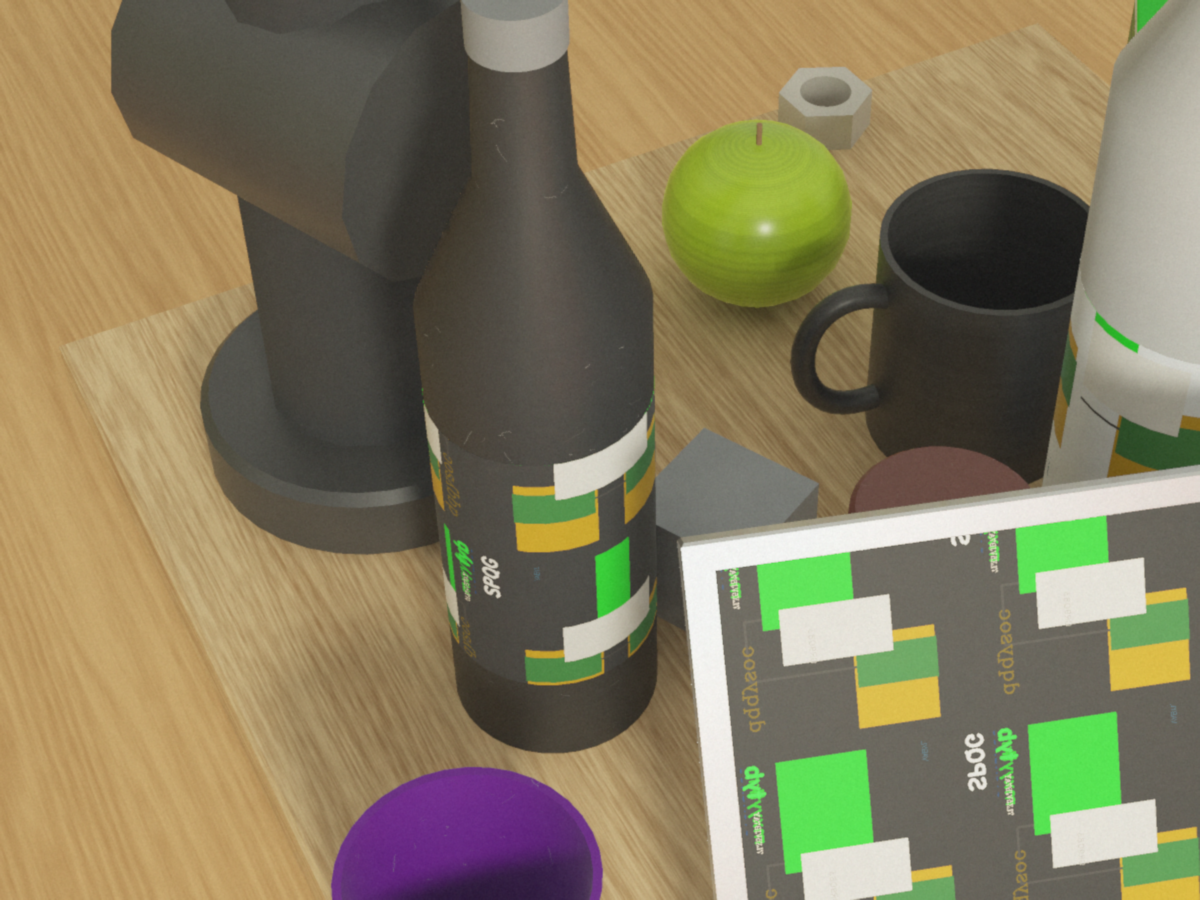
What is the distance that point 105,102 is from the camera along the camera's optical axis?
2213 millimetres

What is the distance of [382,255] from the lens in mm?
761

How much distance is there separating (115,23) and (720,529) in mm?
281

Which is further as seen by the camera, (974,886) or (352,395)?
(352,395)

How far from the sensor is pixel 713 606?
0.635 metres

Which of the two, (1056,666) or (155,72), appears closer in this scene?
(1056,666)

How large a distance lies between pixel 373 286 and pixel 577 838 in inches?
9.16

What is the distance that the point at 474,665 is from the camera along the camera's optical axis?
781 millimetres

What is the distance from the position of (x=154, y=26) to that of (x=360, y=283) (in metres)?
0.117

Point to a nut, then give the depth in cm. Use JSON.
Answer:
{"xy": [826, 105], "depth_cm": 106.5}

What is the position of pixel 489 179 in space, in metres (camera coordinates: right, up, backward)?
(-0.032, 0.079, -0.644)

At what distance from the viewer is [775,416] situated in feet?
3.016

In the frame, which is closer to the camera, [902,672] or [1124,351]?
[902,672]

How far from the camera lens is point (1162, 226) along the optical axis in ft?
2.238

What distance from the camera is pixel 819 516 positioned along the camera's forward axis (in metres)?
0.878

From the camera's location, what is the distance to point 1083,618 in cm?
65.0

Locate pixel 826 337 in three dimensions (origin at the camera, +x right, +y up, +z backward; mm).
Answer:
(98, 49, -953)

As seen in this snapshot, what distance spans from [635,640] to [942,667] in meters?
0.156
